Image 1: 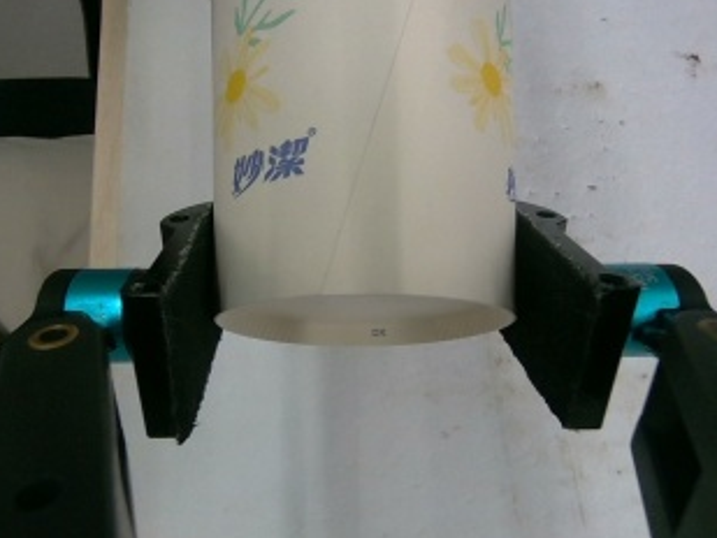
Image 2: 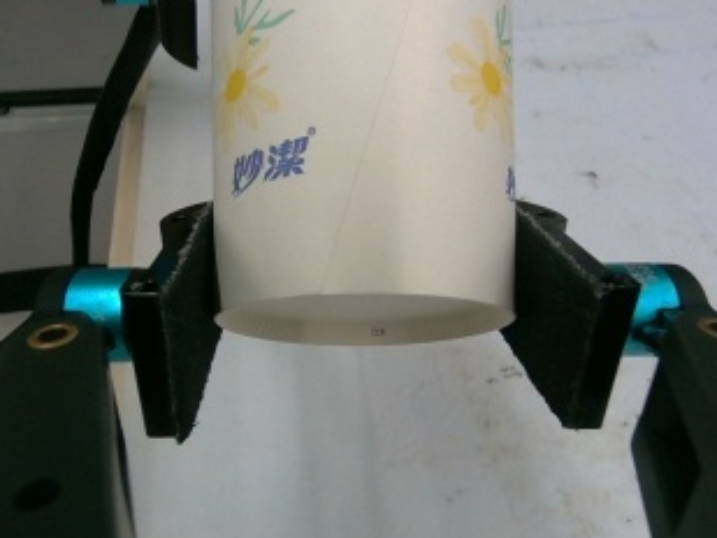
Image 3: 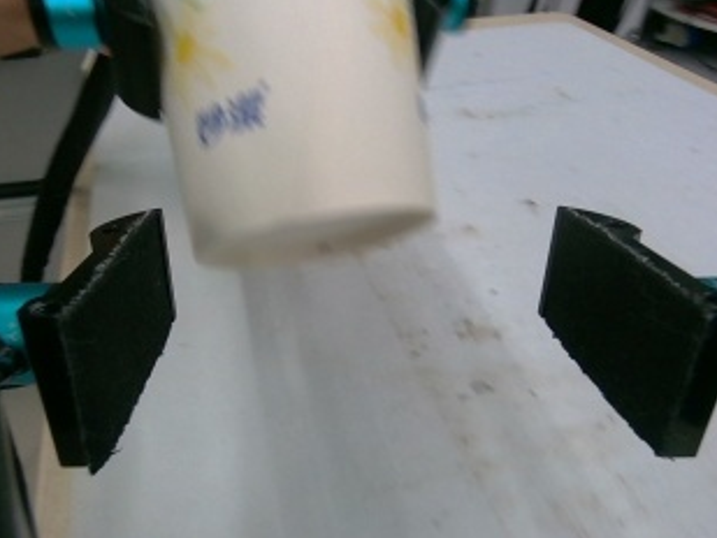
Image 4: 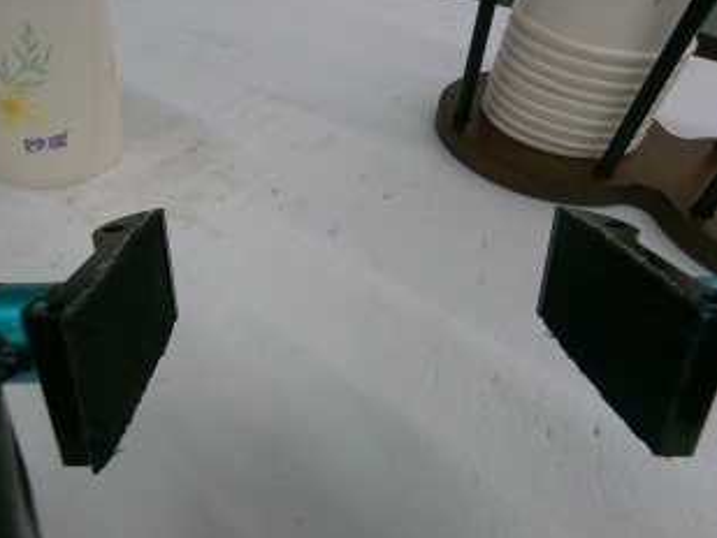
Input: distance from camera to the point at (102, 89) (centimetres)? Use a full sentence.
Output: The point at (102, 89) has a depth from the camera of 17.8 cm.
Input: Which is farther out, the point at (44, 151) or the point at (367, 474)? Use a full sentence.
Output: Checking the point at (44, 151) against the point at (367, 474), the farther from the camera turns out to be the point at (44, 151).
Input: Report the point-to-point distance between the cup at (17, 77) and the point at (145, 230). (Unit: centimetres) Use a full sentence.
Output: From the cup at (17, 77) to the point at (145, 230) it is 10.7 cm.
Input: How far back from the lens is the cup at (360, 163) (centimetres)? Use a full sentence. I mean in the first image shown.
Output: The estimated depth of the cup at (360, 163) from the camera is 6.9 cm.
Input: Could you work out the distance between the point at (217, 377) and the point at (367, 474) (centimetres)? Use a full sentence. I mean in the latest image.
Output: Measured point to point, the point at (217, 377) and the point at (367, 474) are 4.8 cm apart.
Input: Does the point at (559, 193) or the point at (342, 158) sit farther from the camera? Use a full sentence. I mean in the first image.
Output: Of the point at (559, 193) and the point at (342, 158), the one with the larger depth is the point at (559, 193).
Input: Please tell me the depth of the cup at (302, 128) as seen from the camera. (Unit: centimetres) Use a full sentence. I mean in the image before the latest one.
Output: The estimated depth of the cup at (302, 128) from the camera is 8.8 cm.
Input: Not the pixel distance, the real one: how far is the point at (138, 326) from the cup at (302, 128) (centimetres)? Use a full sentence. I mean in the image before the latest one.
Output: A string stretched from the point at (138, 326) to the cup at (302, 128) would measure 4.5 cm.
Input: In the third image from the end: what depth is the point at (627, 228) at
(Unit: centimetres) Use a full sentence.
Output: From where the picture was taken, the point at (627, 228) is about 27.8 cm away.
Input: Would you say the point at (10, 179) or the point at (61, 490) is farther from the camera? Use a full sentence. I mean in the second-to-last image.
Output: Looking at the point at (10, 179) and the point at (61, 490), the one further back is the point at (10, 179).
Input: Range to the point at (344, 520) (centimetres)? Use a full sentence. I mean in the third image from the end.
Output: Relative to the camera, the point at (344, 520) sits at a depth of 18.0 cm.
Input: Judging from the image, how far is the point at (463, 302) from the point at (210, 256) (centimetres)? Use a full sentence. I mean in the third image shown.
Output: distance from the point at (463, 302) to the point at (210, 256) is roughly 17.4 cm
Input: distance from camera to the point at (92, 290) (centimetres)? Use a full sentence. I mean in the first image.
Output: In camera coordinates, the point at (92, 290) has a depth of 7.4 cm.
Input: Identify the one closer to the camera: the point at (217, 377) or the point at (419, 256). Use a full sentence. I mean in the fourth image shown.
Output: Between the point at (217, 377) and the point at (419, 256), the lens is nearest to the point at (217, 377).
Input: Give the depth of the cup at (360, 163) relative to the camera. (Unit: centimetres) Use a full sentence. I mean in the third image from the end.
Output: The z-distance from the camera to the cup at (360, 163) is 6.9 cm.
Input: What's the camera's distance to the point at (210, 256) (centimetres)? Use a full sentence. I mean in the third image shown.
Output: The distance from the camera to the point at (210, 256) is 9.9 cm.
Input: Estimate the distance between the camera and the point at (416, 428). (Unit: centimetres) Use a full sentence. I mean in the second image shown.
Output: The camera sees the point at (416, 428) at a depth of 20.3 cm.
